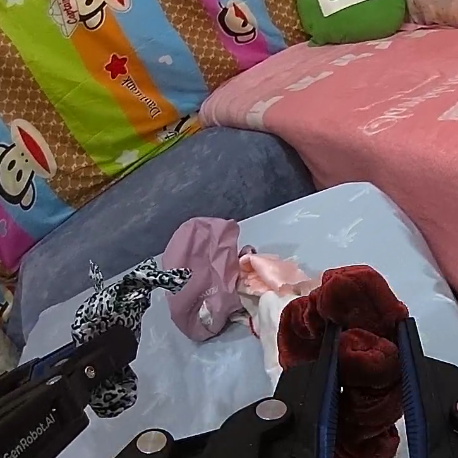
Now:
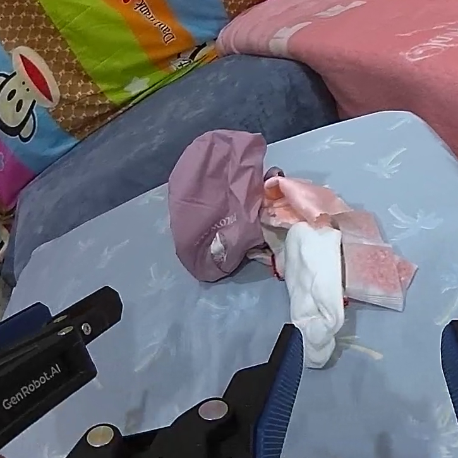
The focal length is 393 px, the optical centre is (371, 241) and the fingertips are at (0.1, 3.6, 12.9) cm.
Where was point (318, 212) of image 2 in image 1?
[280, 283]
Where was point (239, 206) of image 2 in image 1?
[219, 280]
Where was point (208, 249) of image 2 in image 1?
[197, 315]
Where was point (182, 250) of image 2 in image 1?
[176, 315]
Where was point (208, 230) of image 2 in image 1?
[197, 298]
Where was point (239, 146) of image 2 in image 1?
[216, 232]
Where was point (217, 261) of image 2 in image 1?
[205, 324]
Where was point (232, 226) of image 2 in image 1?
[215, 296]
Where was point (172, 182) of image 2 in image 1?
[164, 258]
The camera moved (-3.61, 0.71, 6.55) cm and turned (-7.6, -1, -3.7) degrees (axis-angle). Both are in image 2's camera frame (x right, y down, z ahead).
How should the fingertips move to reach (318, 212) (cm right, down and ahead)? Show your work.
In image 1: (280, 283)
Lens distortion: too large to triangulate
Depth by eye ≈ 26.7 cm
Right of the camera = (x - centre x) · depth / focal length = (318 - 371) · 26.7 / 393 = -3.6 cm
Down from the camera = (y - centre y) · depth / focal length = (212 - 241) · 26.7 / 393 = -2.0 cm
From the fingertips = (right, down, depth) - fingertips = (-3.6, -2.0, 26.7) - (0.1, 3.6, 12.9) = (-3.7, -5.6, 13.8) cm
Between the fingers? no
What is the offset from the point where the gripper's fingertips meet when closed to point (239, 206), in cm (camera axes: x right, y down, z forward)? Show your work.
In image 1: (219, 280)
Lens distortion: too large to triangulate
Depth by eye ≈ 28.0 cm
Right of the camera ≈ -9.8 cm
Down from the camera ≈ -2.6 cm
From the fingertips = (right, down, depth) - fingertips = (-9.8, -2.6, 28.0) - (0.1, 3.6, 12.9) = (-9.9, -6.2, 15.1) cm
Between the fingers? no
